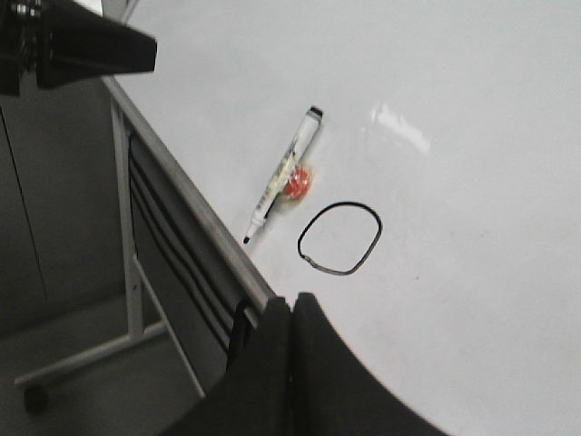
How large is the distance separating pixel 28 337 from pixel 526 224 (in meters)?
1.401

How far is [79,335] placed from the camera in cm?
131.5

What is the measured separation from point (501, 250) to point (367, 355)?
125 mm

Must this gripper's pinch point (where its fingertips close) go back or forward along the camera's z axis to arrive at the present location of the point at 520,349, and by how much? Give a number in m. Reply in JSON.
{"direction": "forward", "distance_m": 0.159}

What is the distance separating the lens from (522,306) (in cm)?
28.0

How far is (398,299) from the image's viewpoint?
13.10 inches

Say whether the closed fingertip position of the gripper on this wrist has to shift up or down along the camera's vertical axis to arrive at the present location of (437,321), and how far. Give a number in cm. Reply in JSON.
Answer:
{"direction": "down", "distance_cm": 4.7}

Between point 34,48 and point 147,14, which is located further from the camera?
point 147,14

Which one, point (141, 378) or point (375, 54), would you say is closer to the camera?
point (375, 54)

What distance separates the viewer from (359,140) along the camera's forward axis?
0.380 m

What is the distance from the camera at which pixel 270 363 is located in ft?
0.263

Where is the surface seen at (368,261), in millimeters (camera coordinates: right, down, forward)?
(59, 42, 354)

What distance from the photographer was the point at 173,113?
55.9 centimetres

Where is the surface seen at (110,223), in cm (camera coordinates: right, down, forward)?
(-48.3, 4.0, 117.4)

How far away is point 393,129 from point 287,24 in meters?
0.180

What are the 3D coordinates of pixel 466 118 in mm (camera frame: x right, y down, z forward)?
(125, -66, 326)

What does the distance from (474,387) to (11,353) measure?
134.7 centimetres

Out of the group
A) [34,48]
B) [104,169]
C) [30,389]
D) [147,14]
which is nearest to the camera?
[34,48]

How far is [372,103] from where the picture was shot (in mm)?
379

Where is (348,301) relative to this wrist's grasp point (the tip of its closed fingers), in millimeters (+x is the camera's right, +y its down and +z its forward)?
(43, 43, 242)

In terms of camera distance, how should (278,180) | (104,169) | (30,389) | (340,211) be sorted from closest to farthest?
(340,211), (278,180), (104,169), (30,389)

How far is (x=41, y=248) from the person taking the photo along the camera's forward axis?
1120mm

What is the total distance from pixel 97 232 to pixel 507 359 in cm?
110.5

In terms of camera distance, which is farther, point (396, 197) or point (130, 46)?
point (396, 197)

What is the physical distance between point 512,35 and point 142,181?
604mm

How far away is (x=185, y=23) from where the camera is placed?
0.574 meters

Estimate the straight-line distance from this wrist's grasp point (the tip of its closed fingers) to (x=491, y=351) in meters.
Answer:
0.219
